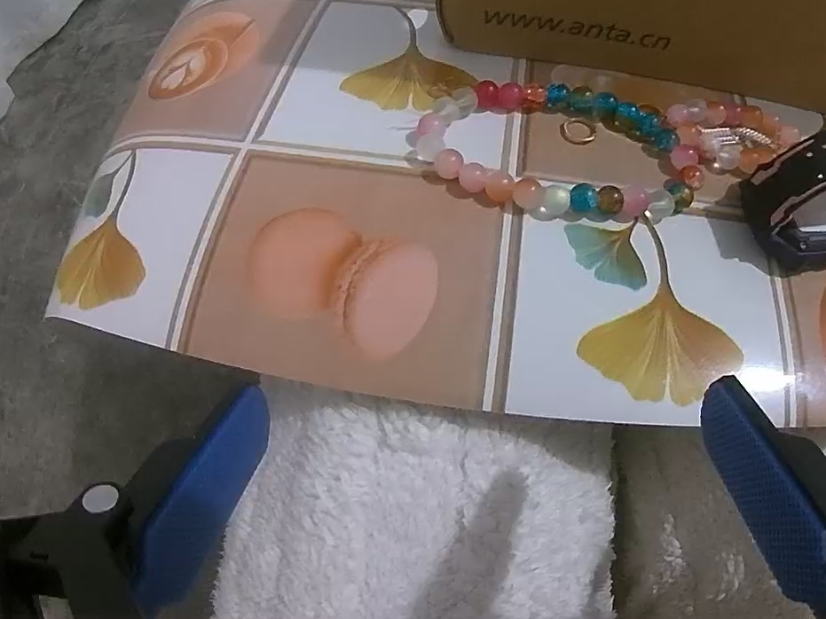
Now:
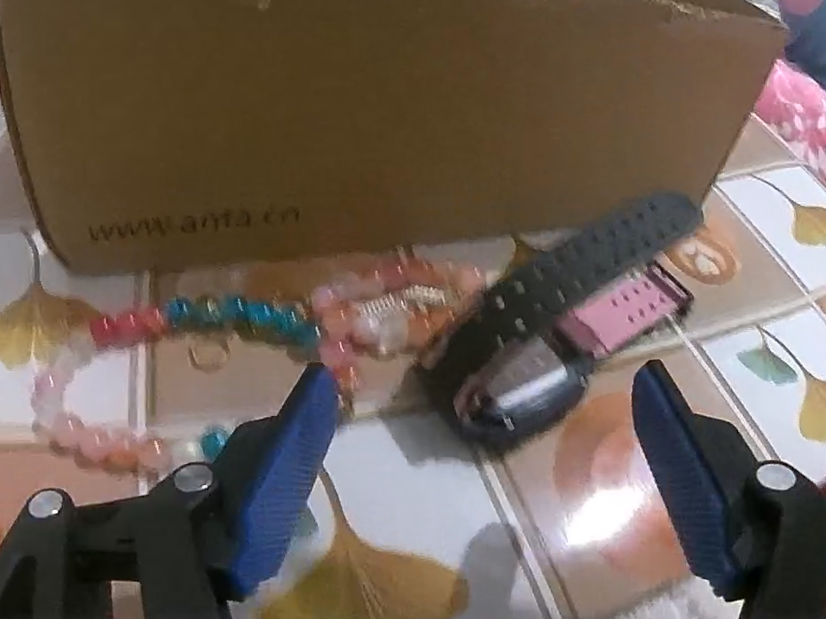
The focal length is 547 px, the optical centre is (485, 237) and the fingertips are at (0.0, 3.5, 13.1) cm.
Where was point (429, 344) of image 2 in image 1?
[756, 169]
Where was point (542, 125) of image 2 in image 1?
out of view
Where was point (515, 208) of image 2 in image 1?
out of view
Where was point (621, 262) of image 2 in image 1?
out of view
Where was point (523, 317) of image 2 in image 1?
out of view
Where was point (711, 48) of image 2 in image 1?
out of view
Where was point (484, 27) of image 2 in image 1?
out of view
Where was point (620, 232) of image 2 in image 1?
out of view
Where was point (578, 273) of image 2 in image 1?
out of view
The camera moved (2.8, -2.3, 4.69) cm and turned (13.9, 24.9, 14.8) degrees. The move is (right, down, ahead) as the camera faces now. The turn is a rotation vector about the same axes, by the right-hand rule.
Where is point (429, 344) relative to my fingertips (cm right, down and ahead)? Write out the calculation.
Same point in image 1: (756, 169)
Lens distortion: too large to triangulate
Depth ≈ 16.5 cm
Right of the camera = (x − centre x) × depth ÷ focal length = (429 − 485) × 16.5 ÷ 547 = -1.7 cm
Down from the camera = (y − centre y) × depth ÷ focal length = (344 − 237) × 16.5 ÷ 547 = 3.2 cm
From the fingertips = (right, down, depth) − fingertips = (-1.7, 3.2, 16.5) − (0.0, 3.5, 13.1) = (-1.7, -0.3, 3.4) cm
Between the fingers? no
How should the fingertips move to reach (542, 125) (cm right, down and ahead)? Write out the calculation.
Same point in image 1: out of view, so can't triangulate
Depth ≈ 18.6 cm
Right of the camera = (x − centre x) × depth ÷ focal length = (542 − 485) × 18.6 ÷ 547 = 1.9 cm
Down from the camera = (y − centre y) × depth ÷ focal length = (125 − 237) × 18.6 ÷ 547 = -3.8 cm
From the fingertips = (right, down, depth) − fingertips = (1.9, -3.8, 18.6) − (0.0, 3.5, 13.1) = (1.9, -7.3, 5.5) cm
Between the fingers? no
